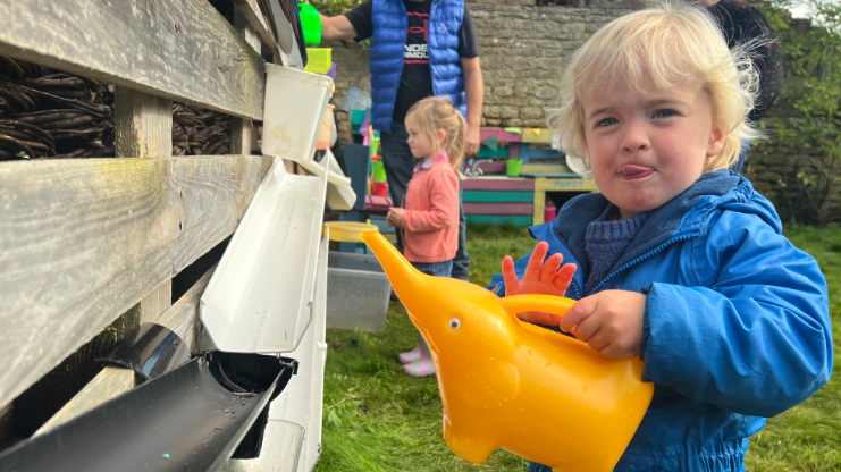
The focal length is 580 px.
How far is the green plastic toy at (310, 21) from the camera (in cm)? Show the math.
Opposite edges: (306, 3), (314, 44)
Real span ≈ 24.9 cm
Span in the image = √((314 − 306)² + (44 − 3)²) = 42 px
Depth = focal length × real span / span in the image = 580 × 24.9 / 42 = 343.9 cm
